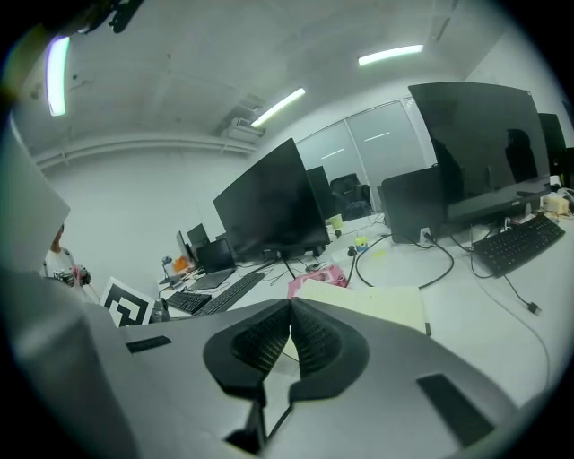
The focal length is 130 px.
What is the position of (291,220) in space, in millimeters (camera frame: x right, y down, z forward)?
(9, -39, 497)

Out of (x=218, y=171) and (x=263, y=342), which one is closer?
(x=263, y=342)

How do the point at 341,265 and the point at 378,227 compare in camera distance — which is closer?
the point at 341,265

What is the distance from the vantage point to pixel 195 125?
2.326 metres

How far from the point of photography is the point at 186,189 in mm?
2301

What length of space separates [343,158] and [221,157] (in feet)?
9.617

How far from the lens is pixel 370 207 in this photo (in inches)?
53.50

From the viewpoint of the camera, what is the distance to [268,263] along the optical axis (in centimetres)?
75.3

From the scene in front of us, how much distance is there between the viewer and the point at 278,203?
50.4cm

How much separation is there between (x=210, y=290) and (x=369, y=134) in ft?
11.135

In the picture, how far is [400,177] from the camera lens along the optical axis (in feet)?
1.211

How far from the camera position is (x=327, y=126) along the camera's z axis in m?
2.503

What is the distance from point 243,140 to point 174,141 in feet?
5.920

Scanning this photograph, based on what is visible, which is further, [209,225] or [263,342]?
[209,225]

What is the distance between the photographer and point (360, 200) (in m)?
1.382

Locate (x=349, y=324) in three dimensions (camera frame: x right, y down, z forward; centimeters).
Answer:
(3.2, 5.0, 6.1)

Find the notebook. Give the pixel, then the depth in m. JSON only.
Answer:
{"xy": [377, 307], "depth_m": 0.231}

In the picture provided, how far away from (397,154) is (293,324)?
322.8cm
